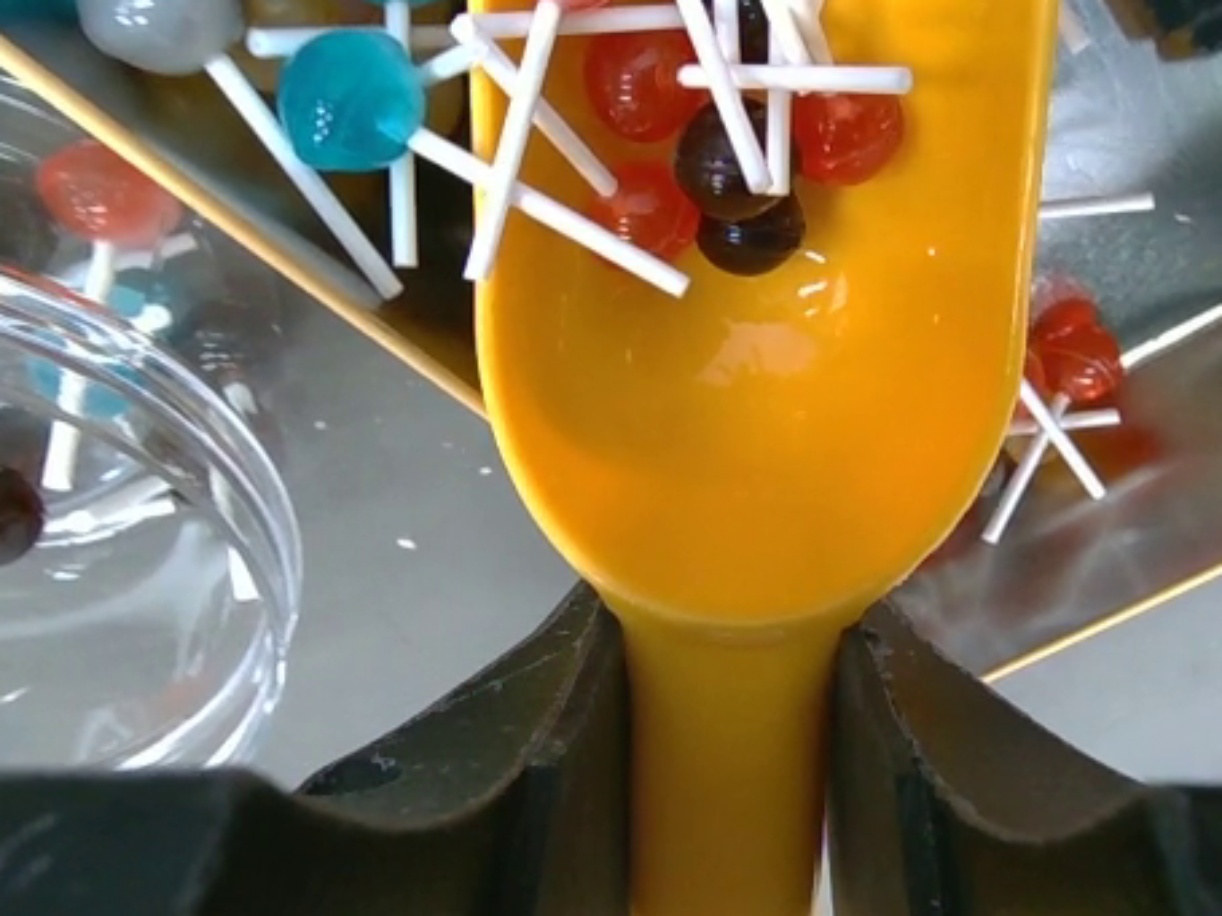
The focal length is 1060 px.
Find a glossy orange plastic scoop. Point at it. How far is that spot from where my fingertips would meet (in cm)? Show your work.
Where the fingertips would meet: at (736, 574), depth ≈ 14.9 cm
Glossy orange plastic scoop: at (747, 449), depth ≈ 12.9 cm
Forward = object depth - fingertip depth = 12.9 - 14.9 = -2.0 cm
Right of the fingertips ≈ 0.2 cm
Down from the fingertips ≈ -1.8 cm
Total distance = √(forward² + right² + down²) = √((-2.0)² + 0.2² + (-1.8)²) = 2.7 cm
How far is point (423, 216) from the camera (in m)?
0.155
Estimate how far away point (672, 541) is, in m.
0.119
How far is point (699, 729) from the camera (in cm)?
11.5
